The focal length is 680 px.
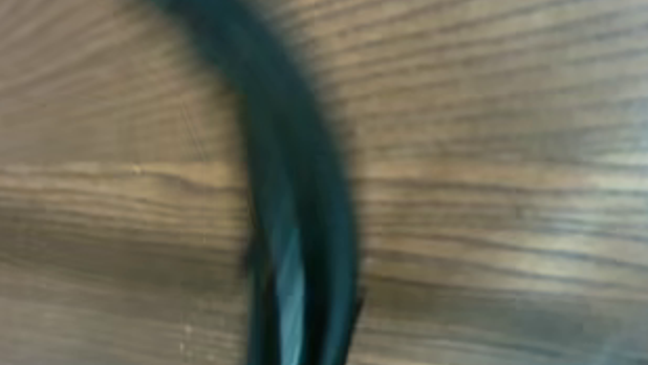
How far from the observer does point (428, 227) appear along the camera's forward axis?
279 millimetres

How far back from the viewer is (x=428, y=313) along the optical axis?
0.278 m

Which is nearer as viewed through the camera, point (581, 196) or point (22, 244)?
point (581, 196)

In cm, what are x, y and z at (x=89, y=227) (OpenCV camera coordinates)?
(-13.0, 2.5, 39.0)

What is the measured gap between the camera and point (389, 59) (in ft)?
0.950

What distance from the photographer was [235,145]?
1.097 feet

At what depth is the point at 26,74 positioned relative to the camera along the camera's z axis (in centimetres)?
42.2

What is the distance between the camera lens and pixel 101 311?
1.260 feet

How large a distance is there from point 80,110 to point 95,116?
0.042 ft

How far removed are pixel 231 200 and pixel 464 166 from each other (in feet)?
0.395

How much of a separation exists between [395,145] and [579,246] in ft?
0.283

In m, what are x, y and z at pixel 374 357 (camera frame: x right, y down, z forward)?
(0.022, 0.076, 0.292)

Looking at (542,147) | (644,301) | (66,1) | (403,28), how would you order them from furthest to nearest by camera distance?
1. (66,1)
2. (403,28)
3. (542,147)
4. (644,301)

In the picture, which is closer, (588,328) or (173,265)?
(588,328)

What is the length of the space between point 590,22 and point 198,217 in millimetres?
205

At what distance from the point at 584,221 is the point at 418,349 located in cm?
8.7

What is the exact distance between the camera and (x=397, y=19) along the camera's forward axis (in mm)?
287

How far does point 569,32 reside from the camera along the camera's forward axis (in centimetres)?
24.9

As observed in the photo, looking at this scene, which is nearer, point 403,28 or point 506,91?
point 506,91

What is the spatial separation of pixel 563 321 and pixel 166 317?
0.667 feet

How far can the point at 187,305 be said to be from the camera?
35.0 centimetres

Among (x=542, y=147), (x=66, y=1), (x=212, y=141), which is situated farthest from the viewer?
(x=66, y=1)

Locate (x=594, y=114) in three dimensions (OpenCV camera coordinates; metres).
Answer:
(0.099, -0.025, 0.243)
